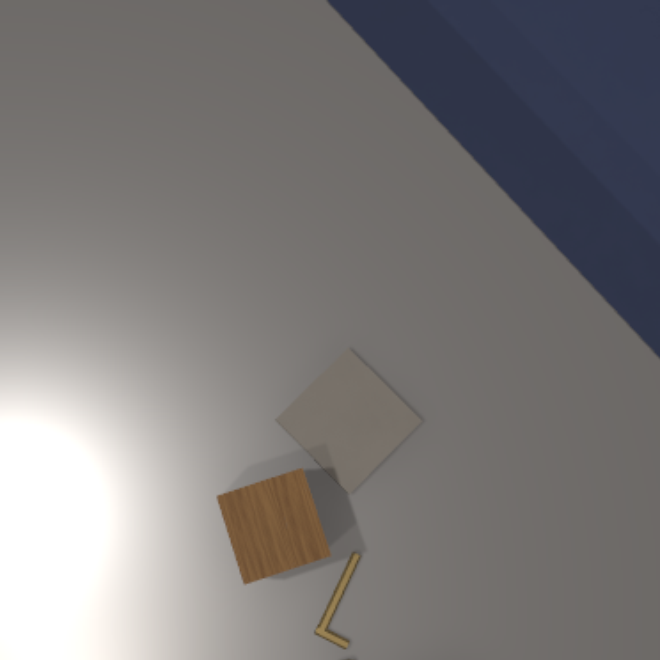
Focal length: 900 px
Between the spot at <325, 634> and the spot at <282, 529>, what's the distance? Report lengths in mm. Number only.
98
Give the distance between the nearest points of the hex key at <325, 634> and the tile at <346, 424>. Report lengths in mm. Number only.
41
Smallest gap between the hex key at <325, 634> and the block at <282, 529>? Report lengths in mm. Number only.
18
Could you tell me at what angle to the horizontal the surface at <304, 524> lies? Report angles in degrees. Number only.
0
